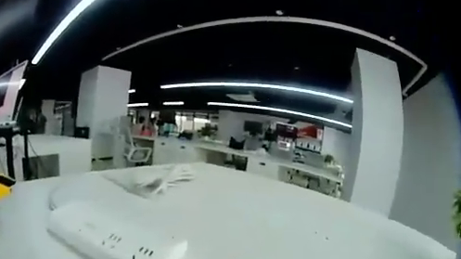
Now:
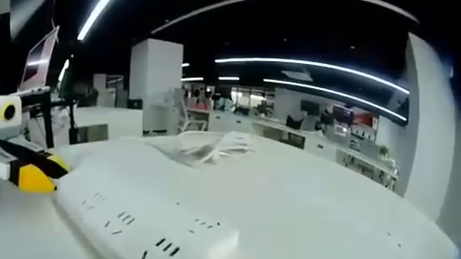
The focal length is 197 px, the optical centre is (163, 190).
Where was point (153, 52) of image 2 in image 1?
[102, 79]
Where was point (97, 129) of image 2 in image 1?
[48, 158]
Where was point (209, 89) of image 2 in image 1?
[153, 115]
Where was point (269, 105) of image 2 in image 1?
[213, 127]
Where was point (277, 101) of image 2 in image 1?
[221, 123]
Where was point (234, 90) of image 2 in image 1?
[178, 114]
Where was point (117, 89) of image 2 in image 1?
[64, 115]
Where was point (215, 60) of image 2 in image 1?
[161, 86]
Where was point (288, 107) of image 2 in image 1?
[231, 128]
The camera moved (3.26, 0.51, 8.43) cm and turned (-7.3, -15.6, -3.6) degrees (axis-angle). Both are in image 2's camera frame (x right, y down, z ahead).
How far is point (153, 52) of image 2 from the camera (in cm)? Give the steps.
Same point in image 1: (102, 79)
Lens distortion: too large to triangulate
Depth ≈ 328.7 cm
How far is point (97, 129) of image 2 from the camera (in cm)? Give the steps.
Same point in image 1: (48, 158)
Lens distortion: too large to triangulate
Depth ≈ 180.9 cm
